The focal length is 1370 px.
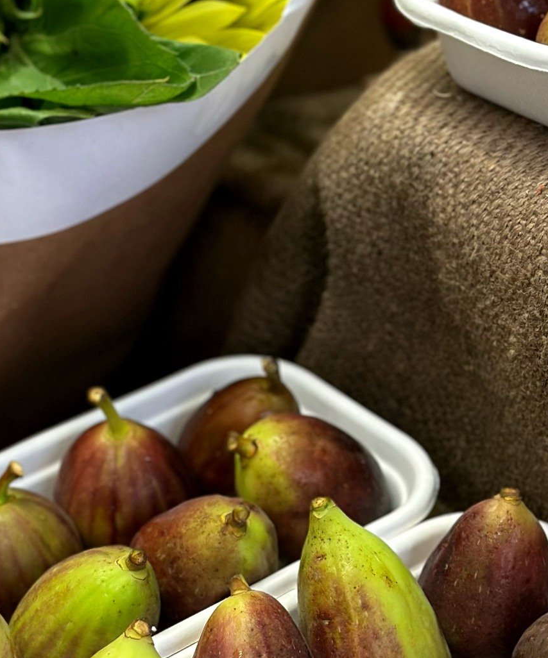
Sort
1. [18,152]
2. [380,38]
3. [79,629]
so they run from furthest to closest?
[380,38] → [18,152] → [79,629]

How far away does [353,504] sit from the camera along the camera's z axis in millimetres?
558

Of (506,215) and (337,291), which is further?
(337,291)

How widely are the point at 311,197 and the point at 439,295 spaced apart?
10 cm

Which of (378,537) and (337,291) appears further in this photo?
(337,291)

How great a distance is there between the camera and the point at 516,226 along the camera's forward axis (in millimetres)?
536

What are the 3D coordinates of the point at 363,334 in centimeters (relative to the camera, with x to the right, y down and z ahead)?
(4, 0, 66)

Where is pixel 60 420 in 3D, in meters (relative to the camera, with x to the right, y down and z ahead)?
(-0.12, 0.05, 0.75)

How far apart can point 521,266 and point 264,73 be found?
193mm

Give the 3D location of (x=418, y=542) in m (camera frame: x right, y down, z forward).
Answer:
(0.06, 0.09, 0.55)

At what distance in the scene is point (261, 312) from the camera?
0.72 m

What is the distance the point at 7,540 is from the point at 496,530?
19 cm

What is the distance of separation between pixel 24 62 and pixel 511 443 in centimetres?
27

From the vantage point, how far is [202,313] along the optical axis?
2.76ft

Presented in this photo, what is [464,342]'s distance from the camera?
59cm

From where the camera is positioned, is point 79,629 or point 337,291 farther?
point 337,291

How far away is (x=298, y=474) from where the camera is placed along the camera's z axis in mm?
547

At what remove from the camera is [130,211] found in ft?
2.10

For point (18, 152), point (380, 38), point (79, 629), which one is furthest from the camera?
point (380, 38)

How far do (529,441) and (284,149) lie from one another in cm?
32

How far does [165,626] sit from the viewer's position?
21.0 inches

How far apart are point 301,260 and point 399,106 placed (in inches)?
4.5

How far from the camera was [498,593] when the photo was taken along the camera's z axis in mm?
488
